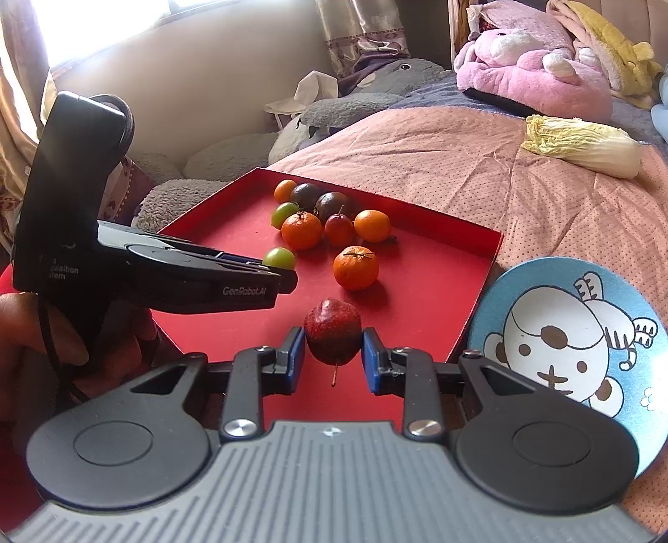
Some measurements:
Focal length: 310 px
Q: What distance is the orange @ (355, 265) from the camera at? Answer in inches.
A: 10.0
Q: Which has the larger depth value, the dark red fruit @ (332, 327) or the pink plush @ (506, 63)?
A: pink plush
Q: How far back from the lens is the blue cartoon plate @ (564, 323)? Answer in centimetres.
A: 20.8
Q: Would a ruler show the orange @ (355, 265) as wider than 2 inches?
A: nope
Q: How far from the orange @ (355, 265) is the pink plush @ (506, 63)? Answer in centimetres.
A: 59.6
